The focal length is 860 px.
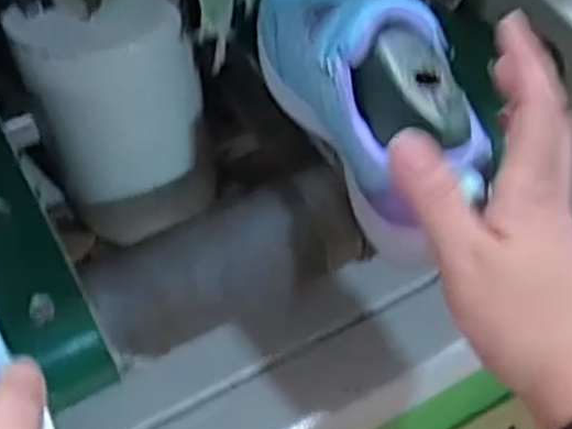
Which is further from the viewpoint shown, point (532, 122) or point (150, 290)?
point (150, 290)

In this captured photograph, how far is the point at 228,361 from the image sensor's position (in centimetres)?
51.8

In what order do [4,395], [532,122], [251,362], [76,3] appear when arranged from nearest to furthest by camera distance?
1. [4,395]
2. [532,122]
3. [76,3]
4. [251,362]

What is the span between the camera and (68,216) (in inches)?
22.77

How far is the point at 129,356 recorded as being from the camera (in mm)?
425

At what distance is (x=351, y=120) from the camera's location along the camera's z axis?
40.0 centimetres

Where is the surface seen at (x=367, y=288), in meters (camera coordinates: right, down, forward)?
(0.051, 0.046, 0.539)

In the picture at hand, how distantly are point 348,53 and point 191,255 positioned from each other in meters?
0.124

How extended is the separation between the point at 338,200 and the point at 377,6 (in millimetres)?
106

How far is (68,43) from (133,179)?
9.2 cm

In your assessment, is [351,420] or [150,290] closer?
[150,290]

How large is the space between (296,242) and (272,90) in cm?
9.1

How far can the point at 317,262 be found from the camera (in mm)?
448

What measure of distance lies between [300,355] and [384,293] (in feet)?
0.218

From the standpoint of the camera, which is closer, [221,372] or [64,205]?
[221,372]

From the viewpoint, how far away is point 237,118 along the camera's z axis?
59.6 cm

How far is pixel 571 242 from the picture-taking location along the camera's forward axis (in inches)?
13.50

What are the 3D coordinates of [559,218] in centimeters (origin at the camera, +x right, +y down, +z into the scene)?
(11.2, 0.2, 34.6)

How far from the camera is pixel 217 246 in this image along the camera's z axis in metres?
0.429

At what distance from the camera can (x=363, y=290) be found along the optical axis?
1.769ft

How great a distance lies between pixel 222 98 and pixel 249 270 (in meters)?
0.199

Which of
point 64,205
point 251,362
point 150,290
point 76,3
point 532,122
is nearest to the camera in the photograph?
point 532,122

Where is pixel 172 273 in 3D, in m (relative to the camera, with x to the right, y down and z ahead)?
(-0.055, 0.029, 0.425)
